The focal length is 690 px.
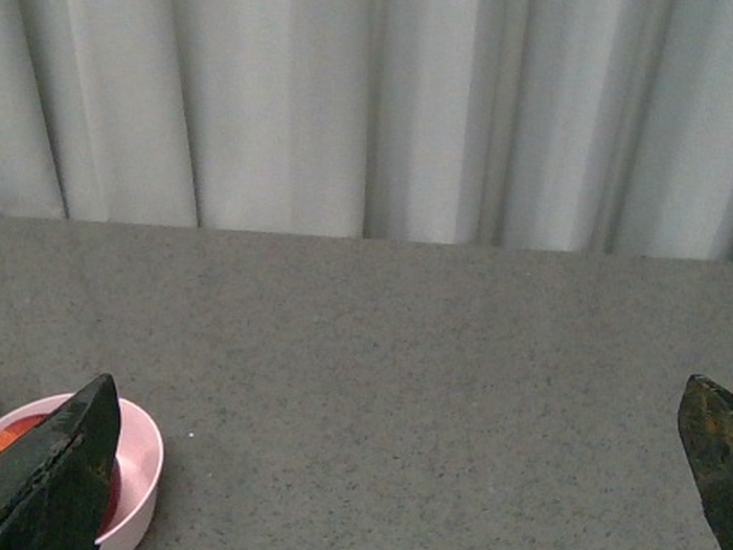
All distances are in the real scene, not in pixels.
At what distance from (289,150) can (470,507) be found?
0.376m

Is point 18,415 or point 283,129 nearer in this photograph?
point 18,415

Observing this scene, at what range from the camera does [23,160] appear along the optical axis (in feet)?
2.201

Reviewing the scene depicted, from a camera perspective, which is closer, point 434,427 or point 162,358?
point 434,427

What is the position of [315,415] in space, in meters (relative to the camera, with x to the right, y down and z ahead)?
(-0.037, 0.101, 0.499)

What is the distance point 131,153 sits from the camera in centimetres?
66.7

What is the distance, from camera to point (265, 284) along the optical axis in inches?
24.91

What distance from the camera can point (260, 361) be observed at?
0.544m

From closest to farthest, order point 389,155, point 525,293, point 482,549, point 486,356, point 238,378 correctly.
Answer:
point 482,549 → point 238,378 → point 486,356 → point 525,293 → point 389,155

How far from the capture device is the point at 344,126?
2.147 ft

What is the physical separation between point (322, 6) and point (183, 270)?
275 mm

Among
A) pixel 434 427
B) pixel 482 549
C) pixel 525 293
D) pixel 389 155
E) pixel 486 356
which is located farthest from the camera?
pixel 389 155

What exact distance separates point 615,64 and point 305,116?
28.7 cm

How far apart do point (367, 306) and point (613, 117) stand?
0.975ft

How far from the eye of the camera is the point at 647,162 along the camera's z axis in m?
0.709

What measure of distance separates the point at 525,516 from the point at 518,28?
1.403ft

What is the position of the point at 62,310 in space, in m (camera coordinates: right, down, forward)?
(-0.267, 0.031, 0.590)

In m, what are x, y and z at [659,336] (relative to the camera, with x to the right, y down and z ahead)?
(0.249, 0.051, 0.598)

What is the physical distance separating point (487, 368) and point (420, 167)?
0.761 feet

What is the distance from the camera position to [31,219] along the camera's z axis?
2.356ft

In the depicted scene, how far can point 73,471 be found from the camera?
83 millimetres

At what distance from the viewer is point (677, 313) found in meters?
0.626

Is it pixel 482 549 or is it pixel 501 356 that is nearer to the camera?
pixel 482 549
